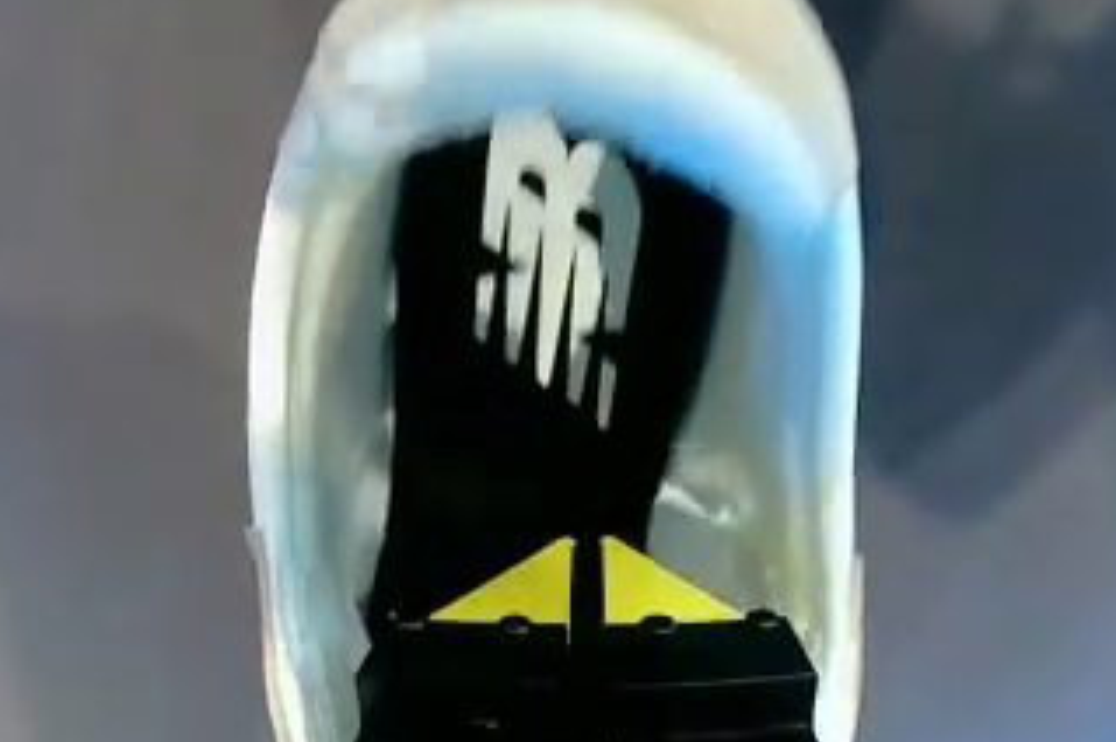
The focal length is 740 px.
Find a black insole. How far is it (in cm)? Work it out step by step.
Pixel: (523, 453)
Edges: (394, 373), (695, 393)
Apparent span = √((695 - 394)² + (393 - 373)²) = 302 px
Physical span ≈ 5.5 cm
Depth = focal length × physical span / apparent span = 740 × 5.5 / 302 = 13.5 cm
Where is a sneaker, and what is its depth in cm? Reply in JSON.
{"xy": [554, 313], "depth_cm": 12.8}
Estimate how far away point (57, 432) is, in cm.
18.4
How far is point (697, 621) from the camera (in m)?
0.086
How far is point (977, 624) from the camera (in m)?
0.221
